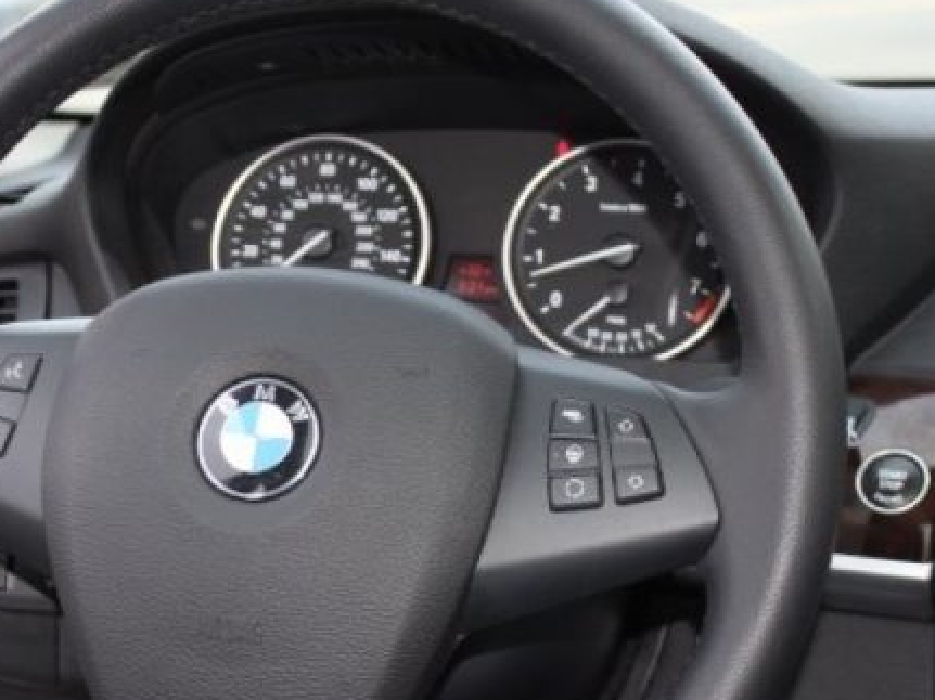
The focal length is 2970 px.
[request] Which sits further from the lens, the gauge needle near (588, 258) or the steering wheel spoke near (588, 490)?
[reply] My answer is the gauge needle.
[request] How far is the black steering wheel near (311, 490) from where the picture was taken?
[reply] It's roughly 108.3 centimeters from the lens.
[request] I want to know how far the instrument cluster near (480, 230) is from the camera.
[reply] That's 135.1 centimeters.
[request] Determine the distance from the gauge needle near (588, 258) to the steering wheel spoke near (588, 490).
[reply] Straight line: 25.8 centimeters.
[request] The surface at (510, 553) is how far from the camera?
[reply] It's roughly 107.9 centimeters from the lens.
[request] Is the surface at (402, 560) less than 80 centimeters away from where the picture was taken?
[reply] No
